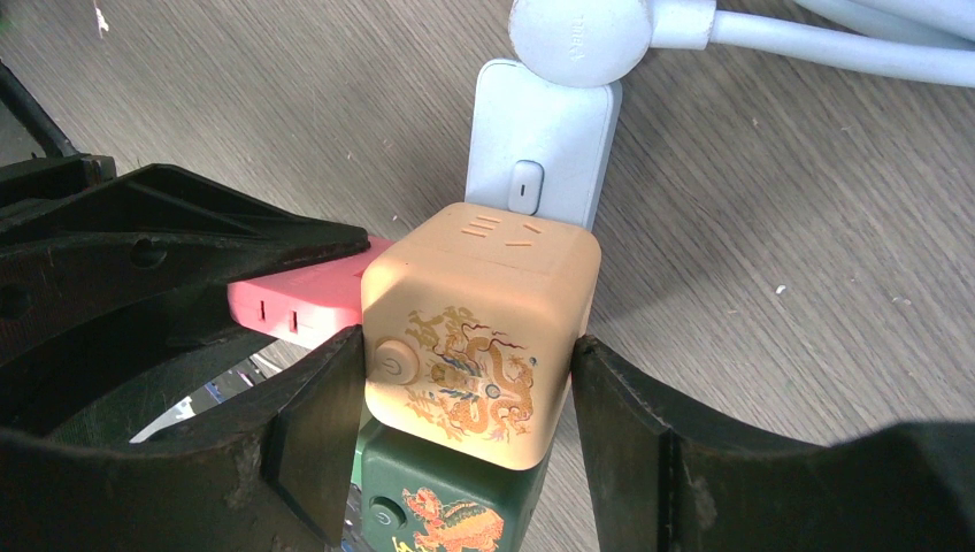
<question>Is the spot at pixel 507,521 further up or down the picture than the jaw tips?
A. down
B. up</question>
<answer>A.</answer>
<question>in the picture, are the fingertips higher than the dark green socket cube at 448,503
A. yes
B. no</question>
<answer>A.</answer>
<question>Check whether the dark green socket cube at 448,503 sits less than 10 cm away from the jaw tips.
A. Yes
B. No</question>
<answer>A.</answer>
